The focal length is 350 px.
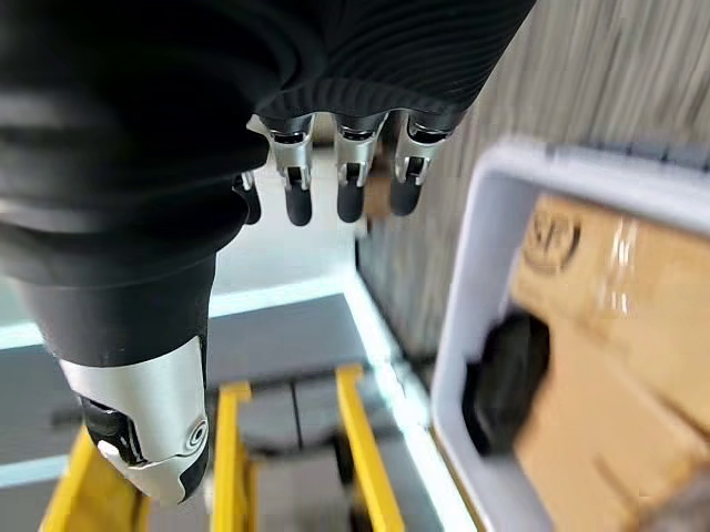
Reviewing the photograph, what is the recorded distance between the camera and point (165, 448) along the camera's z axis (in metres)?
0.12

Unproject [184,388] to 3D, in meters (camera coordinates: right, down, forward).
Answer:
(-0.048, 0.033, 0.109)

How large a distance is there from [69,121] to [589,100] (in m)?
0.89

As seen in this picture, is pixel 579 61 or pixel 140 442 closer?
pixel 140 442

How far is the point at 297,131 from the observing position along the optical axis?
159mm

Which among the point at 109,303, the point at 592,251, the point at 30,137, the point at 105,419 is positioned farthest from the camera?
the point at 592,251

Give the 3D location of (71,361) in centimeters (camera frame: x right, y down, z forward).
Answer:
(-6.8, 2.0, 9.0)

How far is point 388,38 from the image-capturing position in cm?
8.4

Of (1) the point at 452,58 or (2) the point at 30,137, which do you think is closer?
(2) the point at 30,137

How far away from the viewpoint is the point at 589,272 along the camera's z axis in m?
0.34

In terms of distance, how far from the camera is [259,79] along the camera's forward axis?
0.07 m

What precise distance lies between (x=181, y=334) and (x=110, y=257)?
34 mm

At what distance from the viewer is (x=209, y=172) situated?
71mm

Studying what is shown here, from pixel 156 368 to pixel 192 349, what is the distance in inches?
0.41

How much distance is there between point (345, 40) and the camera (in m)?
0.08

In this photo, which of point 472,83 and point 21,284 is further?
point 472,83

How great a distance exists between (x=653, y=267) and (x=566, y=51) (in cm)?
65.3

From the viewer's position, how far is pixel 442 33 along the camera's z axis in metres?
0.09

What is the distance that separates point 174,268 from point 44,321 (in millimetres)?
35

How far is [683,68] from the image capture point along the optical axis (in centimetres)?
52.8

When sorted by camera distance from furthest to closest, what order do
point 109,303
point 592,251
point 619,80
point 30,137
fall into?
point 619,80 → point 592,251 → point 109,303 → point 30,137

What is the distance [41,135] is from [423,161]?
149mm

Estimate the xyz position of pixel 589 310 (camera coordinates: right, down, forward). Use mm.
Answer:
(247, 28, 345)
